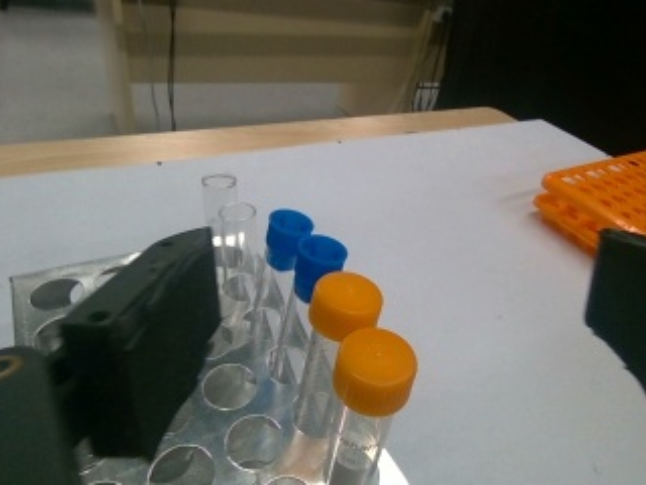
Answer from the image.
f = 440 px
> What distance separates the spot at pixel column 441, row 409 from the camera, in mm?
~245 mm.
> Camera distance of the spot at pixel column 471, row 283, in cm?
~33.8 cm.
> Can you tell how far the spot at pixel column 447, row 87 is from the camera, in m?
~1.526 m.
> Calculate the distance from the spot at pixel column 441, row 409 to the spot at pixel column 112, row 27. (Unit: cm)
~154.2 cm.
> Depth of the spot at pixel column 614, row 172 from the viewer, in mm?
~434 mm.
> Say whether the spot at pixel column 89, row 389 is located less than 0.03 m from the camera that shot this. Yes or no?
No.
